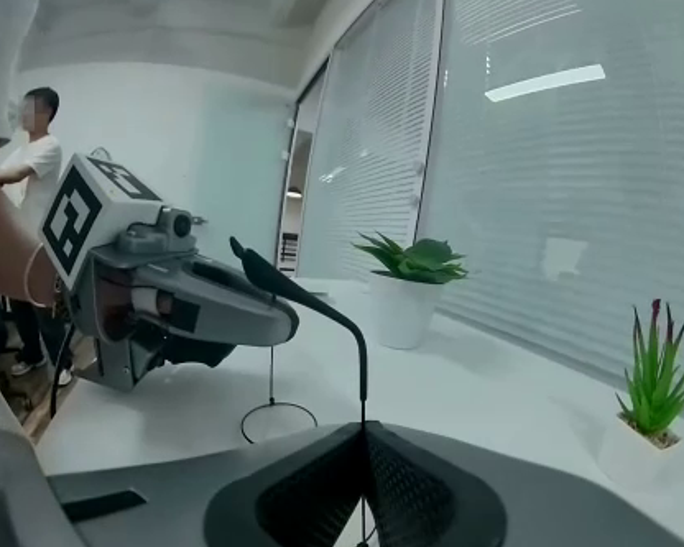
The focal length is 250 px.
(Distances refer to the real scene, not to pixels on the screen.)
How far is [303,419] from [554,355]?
17.40 inches

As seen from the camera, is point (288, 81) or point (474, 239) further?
point (288, 81)

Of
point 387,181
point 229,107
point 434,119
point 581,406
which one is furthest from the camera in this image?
point 229,107

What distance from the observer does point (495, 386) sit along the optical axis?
0.775 feet

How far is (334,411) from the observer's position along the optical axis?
0.613 feet

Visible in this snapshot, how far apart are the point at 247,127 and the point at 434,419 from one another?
9.015 ft

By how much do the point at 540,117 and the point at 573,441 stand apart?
0.560m

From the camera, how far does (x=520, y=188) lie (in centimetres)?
42.1

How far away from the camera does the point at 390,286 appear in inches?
12.16

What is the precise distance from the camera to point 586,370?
0.918 feet

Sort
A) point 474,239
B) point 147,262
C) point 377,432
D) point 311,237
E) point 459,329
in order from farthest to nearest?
point 311,237, point 474,239, point 459,329, point 147,262, point 377,432

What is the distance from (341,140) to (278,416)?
134.3 cm

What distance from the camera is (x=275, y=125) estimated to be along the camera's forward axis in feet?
7.604

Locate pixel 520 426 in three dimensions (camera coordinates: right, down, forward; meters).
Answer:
(0.159, 0.135, 0.165)

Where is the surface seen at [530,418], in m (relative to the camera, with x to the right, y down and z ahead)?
(0.179, 0.136, 0.175)

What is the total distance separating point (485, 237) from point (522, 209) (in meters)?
0.099

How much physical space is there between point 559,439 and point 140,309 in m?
0.338

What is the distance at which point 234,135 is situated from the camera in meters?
2.185

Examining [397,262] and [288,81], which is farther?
[288,81]

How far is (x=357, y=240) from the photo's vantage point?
3.268ft

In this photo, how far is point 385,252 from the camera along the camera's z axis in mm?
325

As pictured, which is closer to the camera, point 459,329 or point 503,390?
point 503,390

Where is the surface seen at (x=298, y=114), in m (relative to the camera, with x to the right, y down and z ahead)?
(-0.463, -1.635, 2.357)
